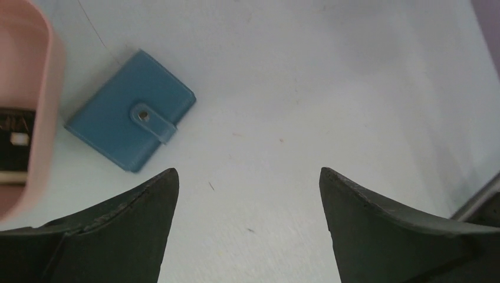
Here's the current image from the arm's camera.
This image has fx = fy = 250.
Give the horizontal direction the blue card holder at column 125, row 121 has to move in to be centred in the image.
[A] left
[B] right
[B]
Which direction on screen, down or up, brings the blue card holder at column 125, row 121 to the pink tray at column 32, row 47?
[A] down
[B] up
[B]
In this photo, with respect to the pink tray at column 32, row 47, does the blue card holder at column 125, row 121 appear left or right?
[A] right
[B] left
[A]
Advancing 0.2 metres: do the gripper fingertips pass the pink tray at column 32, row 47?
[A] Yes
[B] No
[A]
